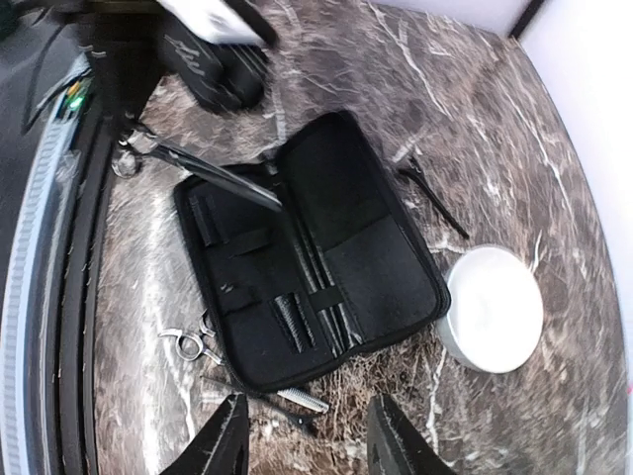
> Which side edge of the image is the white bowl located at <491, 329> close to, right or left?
Right
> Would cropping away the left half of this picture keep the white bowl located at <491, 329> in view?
Yes
